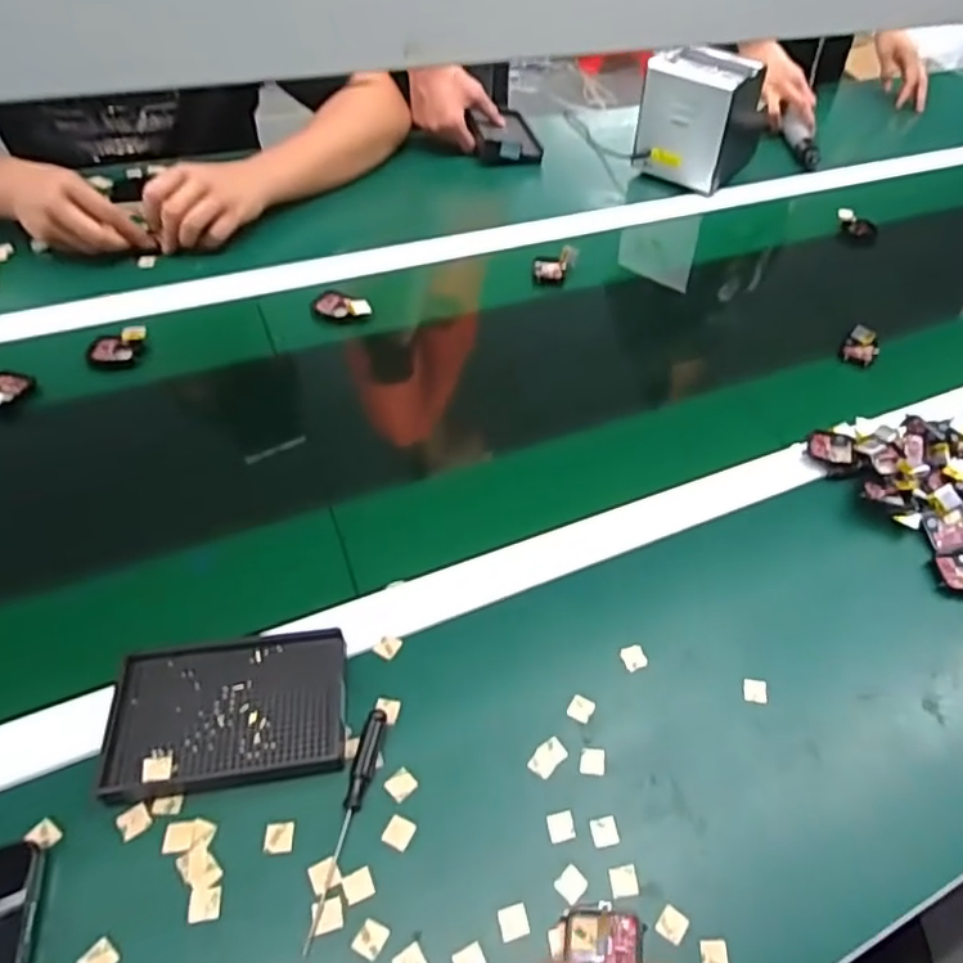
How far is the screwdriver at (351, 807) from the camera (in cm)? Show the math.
Opposite edges: (378, 707), (306, 955)
True span across the line of sight ≈ 15.4 cm
Span in pixels = √((378 - 306)² + (955 - 707)²) = 258 px
Focal length ≈ 720 px
Distance from the camera = focal length · true span / span in pixels = 720 · 15.4 / 258 = 43.0 cm
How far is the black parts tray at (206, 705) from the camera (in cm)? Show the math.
Opposite edges: (103, 736), (345, 702)
True span across the line of sight ≈ 15.8 cm
Span in pixels = √((345 - 103)² + (736 - 702)²) = 244 px
Distance from the camera = focal length · true span / span in pixels = 720 · 15.8 / 244 = 46.6 cm
